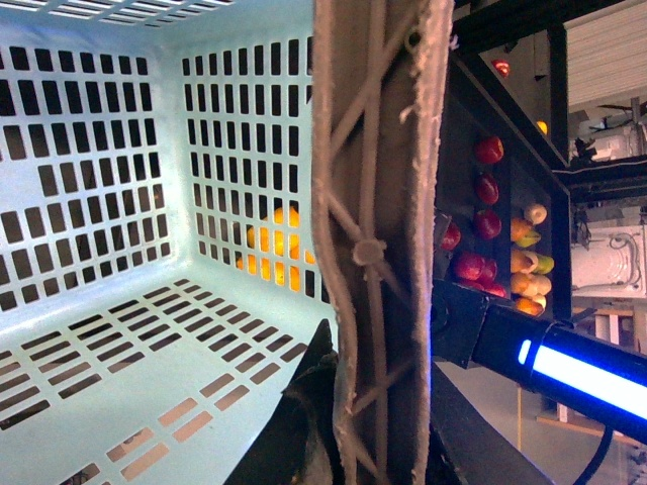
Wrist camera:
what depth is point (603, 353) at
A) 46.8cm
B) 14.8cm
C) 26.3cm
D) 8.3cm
C

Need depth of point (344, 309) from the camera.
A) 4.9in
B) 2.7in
B

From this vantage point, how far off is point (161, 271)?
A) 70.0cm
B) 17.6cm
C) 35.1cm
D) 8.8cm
C

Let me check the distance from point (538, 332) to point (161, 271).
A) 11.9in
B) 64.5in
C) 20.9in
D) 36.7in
A

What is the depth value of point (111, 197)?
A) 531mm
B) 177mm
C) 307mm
C

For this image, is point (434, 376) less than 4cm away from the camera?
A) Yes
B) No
B

